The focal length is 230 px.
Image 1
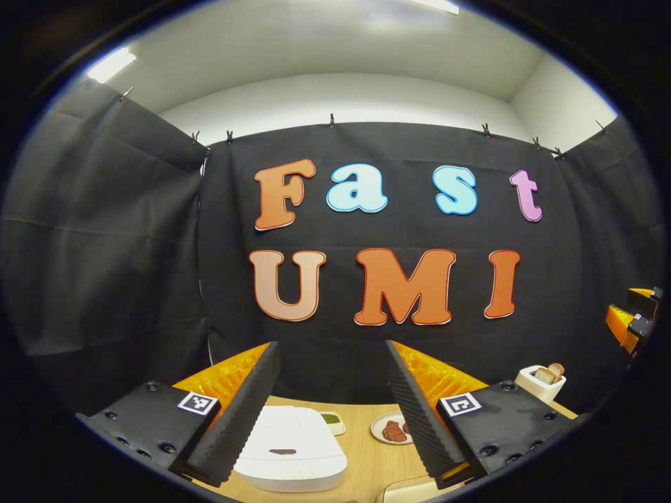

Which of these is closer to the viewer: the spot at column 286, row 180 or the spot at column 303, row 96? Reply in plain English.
The spot at column 286, row 180, by the look of it.

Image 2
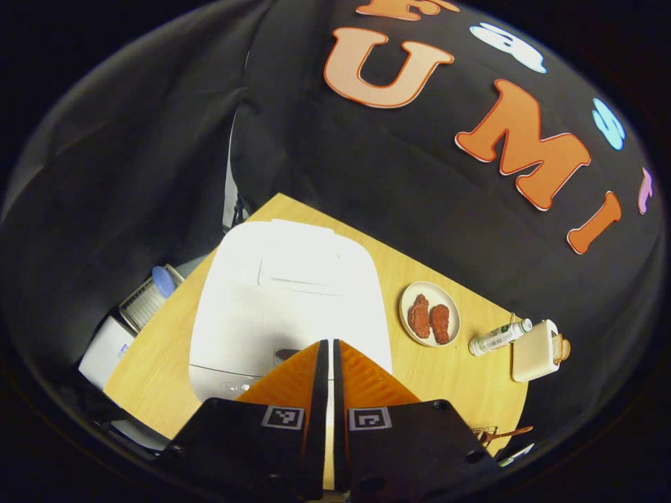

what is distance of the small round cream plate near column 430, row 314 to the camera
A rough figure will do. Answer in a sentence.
The depth is 52 cm.

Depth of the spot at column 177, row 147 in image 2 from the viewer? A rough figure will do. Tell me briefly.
Approximately 49 cm.

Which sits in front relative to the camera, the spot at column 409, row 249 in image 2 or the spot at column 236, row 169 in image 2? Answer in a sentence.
The nearer one is the spot at column 409, row 249 in image 2.

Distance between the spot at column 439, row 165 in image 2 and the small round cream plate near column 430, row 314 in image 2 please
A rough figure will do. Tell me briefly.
Roughly 44 cm.

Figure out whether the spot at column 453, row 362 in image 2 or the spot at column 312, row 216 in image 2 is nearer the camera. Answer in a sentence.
The spot at column 453, row 362 in image 2 is nearer.

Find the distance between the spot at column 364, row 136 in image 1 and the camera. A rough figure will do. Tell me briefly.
88 cm from the camera.

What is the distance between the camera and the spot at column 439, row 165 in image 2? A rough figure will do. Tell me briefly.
About 50 cm from the camera.

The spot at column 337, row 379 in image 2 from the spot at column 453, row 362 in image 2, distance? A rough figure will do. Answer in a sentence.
That's roughly 52 cm.

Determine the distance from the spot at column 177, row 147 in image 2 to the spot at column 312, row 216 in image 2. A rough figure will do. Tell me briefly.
Close to 52 cm.

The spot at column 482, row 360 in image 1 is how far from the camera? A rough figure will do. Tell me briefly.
59 cm.

